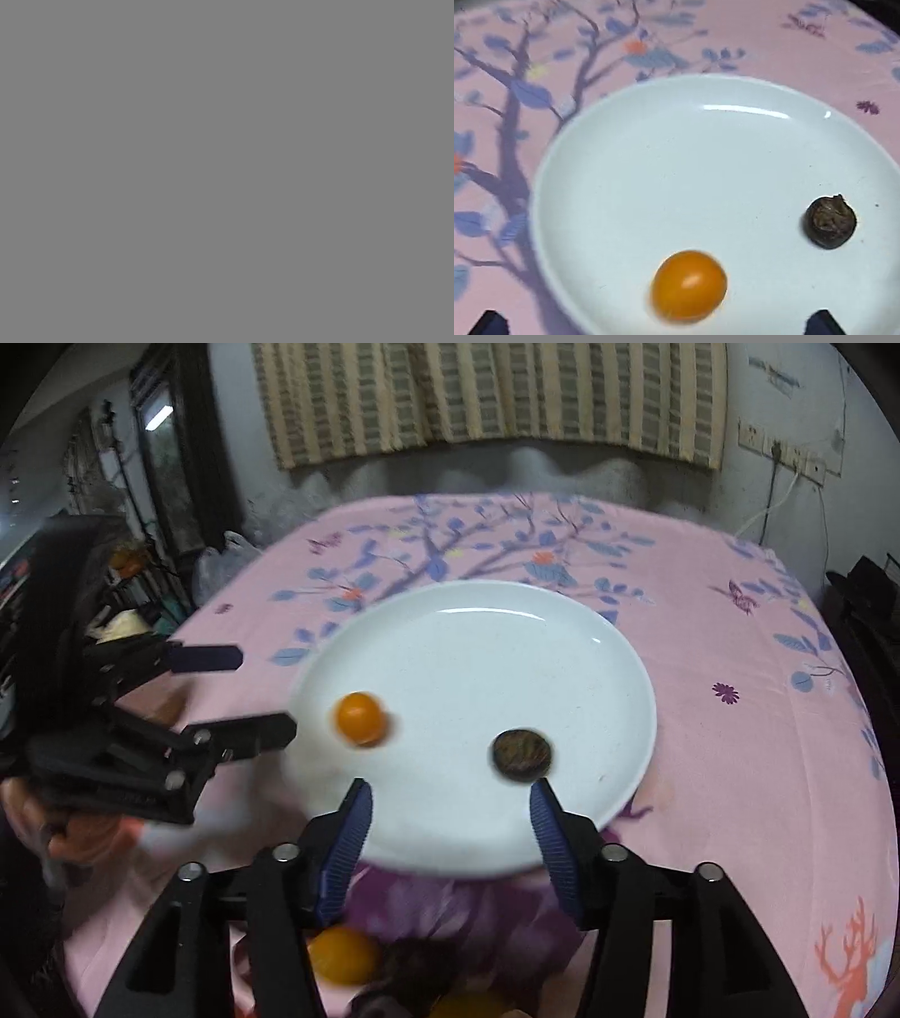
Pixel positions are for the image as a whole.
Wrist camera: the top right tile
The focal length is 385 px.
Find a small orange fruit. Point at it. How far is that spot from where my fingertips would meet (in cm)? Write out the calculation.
Where the fingertips would meet: at (655, 312), depth ≈ 13.1 cm
Small orange fruit: at (690, 287), depth ≈ 18.2 cm
Ahead = object depth - fingertip depth = 18.2 - 13.1 = 5.1 cm
Right of the fingertips ≈ 1.7 cm
Down from the fingertips ≈ 0.2 cm
Distance = √(ahead² + right² + down²) = √(5.1² + 1.7² + 0.2²) = 5.4 cm
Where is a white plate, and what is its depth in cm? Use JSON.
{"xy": [722, 100], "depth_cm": 31.0}
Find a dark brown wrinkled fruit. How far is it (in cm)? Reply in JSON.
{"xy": [830, 222], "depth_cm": 22.4}
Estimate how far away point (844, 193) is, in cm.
26.5
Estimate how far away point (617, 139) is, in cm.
28.0
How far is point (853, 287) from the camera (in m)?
0.216
